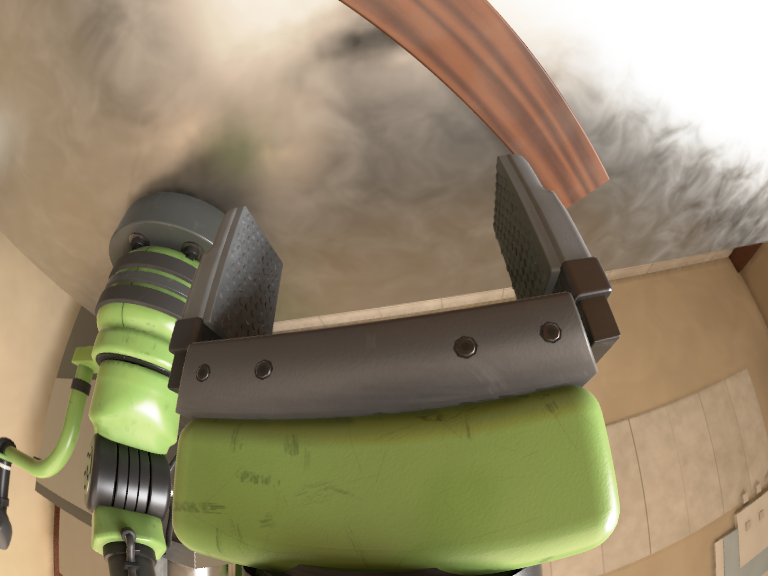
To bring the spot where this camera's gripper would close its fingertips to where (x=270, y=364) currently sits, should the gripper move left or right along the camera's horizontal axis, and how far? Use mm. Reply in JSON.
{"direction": "left", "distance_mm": 21}

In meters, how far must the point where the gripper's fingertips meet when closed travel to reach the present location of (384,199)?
0.209

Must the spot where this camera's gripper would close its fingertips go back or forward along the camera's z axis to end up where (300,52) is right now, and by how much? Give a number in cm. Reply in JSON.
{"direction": "forward", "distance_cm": 7.3}

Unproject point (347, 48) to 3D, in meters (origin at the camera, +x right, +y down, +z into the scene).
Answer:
(-0.027, -0.177, 0.202)

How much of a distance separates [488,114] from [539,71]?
49 mm

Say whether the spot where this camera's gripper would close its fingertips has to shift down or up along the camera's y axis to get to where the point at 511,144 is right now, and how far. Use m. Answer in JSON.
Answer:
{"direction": "up", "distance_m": 0.079}

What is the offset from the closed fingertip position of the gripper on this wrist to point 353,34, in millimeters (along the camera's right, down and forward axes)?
(-19, -155, 65)

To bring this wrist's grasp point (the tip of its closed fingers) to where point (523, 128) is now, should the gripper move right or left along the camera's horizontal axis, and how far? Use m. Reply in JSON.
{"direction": "right", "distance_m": 0.106}

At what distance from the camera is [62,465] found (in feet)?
0.802

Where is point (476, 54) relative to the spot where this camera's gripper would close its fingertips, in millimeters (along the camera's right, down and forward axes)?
(61, -116, 39)

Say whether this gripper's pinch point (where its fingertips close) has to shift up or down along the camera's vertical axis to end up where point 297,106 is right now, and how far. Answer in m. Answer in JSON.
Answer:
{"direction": "up", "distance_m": 0.119}

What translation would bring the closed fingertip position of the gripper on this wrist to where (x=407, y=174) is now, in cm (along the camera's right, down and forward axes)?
(2.6, -7.9, 17.6)

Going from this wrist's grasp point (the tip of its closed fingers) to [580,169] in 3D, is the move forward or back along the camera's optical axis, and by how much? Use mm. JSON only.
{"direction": "forward", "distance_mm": 111}

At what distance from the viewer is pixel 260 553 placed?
46mm

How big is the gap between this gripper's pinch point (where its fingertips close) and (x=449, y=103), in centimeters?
17.9

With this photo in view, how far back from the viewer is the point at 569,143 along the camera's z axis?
219 millimetres

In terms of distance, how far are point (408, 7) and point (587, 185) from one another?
0.213 m

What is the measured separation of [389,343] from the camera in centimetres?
6.7

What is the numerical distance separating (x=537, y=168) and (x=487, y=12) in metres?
0.134

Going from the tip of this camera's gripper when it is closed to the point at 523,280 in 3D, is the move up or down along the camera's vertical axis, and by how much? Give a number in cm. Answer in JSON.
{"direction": "down", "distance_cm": 2.7}
